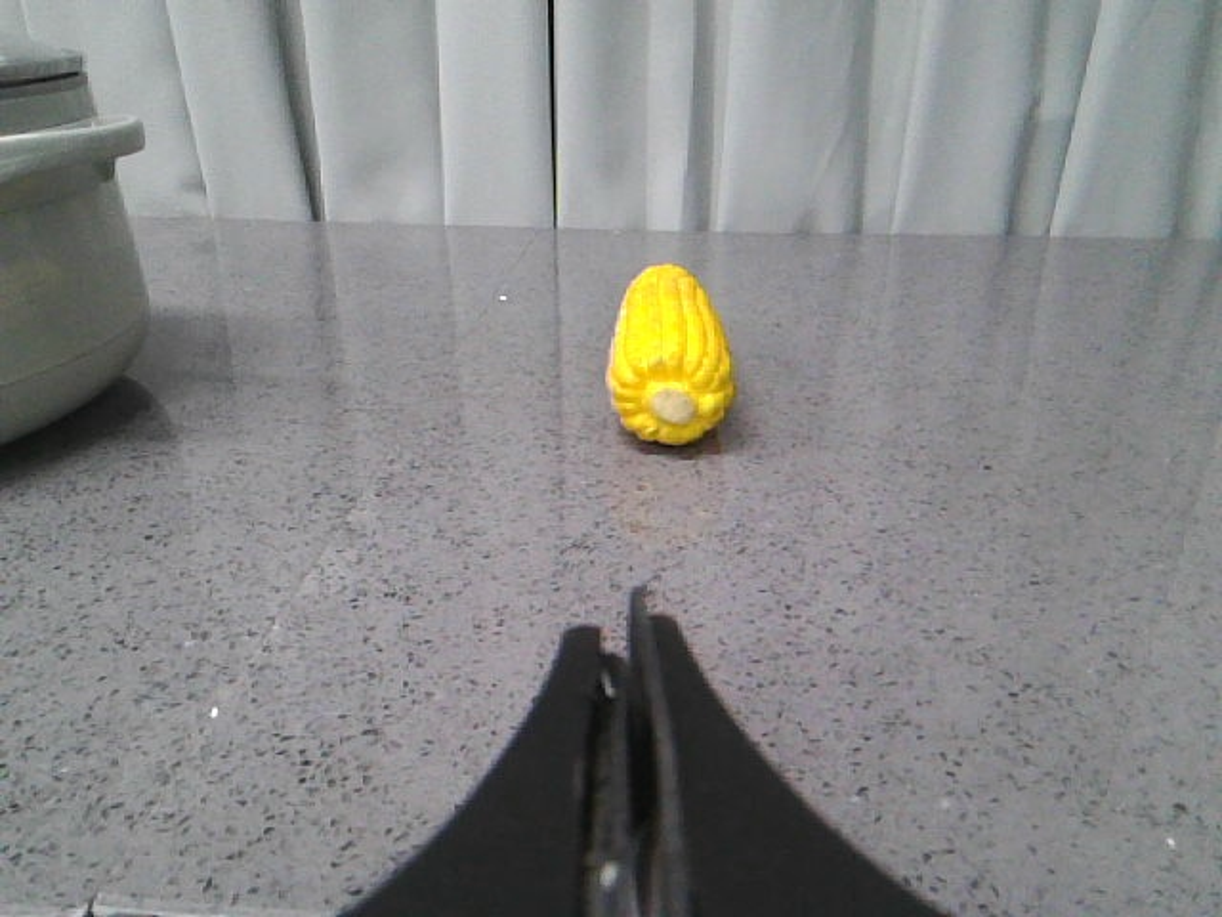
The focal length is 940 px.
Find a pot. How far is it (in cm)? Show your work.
Position in the image: (73, 297)
Endpoints: (74, 52), (74, 407)
Apparent size = 407 − 52 = 355 px
Actual size ≈ 14.1 cm
Distance from the camera = focal length × actual size ÷ apparent size = 940 × 14.1 ÷ 355 = 37.3 cm
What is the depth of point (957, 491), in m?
0.352
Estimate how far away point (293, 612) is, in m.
0.282
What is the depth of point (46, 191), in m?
0.340
